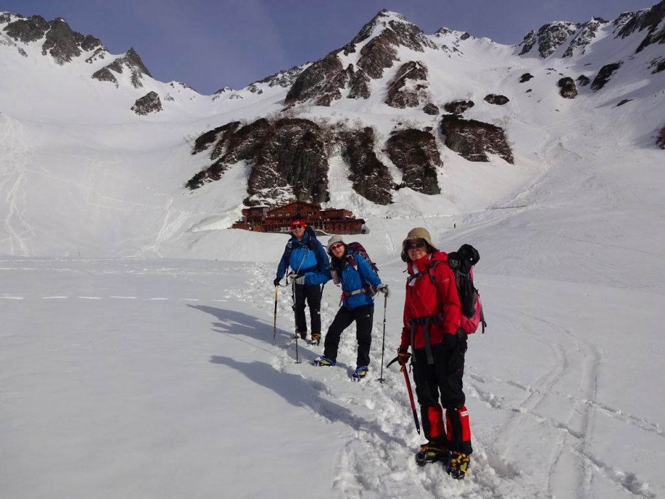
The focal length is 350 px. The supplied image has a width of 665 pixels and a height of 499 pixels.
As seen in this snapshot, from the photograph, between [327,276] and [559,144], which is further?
[559,144]

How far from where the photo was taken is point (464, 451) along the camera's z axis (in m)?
3.05

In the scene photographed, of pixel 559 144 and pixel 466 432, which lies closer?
pixel 466 432

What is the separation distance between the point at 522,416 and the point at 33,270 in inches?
561

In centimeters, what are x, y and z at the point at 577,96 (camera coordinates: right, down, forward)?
(5233, -3261, 7550)

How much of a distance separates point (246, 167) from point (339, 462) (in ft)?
163

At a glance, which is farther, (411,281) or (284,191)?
(284,191)

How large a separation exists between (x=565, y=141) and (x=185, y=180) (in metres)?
56.5

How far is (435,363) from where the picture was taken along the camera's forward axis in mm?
3211

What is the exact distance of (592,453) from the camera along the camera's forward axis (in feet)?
10.7

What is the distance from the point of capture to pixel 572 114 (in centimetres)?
6706

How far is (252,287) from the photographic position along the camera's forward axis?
1188cm

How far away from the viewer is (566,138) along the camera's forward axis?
56188 mm

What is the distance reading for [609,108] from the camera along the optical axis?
203 ft

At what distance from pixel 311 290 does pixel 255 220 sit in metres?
34.0

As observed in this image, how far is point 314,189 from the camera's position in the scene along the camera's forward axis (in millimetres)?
48500

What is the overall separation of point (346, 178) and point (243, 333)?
45676 mm

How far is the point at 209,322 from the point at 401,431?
15.4ft

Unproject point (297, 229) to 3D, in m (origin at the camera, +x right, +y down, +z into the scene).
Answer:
(-0.65, -0.38, 6.67)

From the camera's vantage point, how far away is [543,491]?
9.21ft

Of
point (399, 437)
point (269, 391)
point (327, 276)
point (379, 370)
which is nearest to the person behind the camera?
point (399, 437)

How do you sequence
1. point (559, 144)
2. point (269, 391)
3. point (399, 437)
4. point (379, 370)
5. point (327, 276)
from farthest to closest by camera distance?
point (559, 144)
point (327, 276)
point (379, 370)
point (269, 391)
point (399, 437)

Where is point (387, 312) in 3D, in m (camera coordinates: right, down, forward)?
(1.42, 1.64, 9.22)
